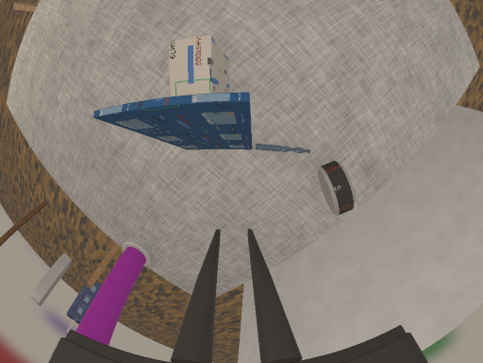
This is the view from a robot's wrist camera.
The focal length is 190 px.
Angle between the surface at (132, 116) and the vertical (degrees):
23
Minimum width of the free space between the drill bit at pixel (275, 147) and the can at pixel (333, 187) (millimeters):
26
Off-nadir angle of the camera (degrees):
25
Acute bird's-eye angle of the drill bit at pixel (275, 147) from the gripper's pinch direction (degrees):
2
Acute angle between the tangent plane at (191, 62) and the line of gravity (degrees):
90
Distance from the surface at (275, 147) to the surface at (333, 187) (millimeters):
109
